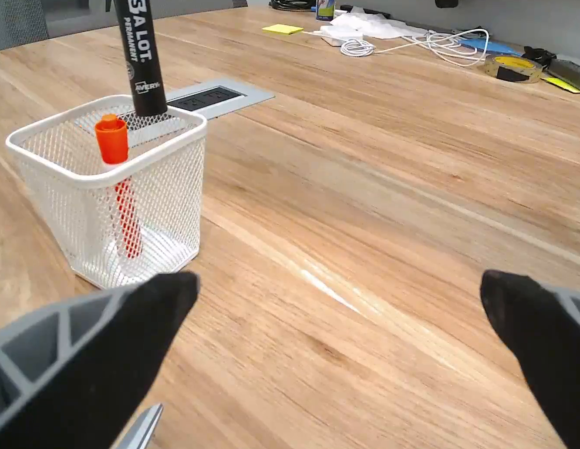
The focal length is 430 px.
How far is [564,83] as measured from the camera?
71.6 centimetres

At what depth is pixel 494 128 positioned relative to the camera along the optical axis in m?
0.544

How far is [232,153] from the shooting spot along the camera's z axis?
0.469 m

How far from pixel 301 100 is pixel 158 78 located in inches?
15.11

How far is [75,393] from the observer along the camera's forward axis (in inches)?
2.78

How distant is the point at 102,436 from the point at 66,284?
267mm

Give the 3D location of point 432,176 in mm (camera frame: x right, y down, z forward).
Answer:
(151, -48, 434)

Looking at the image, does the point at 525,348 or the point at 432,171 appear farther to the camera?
the point at 432,171

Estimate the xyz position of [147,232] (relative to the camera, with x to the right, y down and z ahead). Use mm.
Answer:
(-89, 6, 271)

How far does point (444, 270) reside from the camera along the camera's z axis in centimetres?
32.2

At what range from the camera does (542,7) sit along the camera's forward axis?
0.899m

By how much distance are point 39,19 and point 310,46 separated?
0.648 m

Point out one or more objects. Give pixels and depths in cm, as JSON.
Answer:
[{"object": "pen holder", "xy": [175, 196], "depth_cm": 27.7}, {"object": "black marker", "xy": [136, 9], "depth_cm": 21.8}]

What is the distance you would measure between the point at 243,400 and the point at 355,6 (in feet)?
4.306

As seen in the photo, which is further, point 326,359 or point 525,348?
point 326,359

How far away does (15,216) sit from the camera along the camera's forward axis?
372 mm

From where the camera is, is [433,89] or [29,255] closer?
[29,255]

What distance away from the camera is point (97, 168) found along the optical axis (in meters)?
0.316
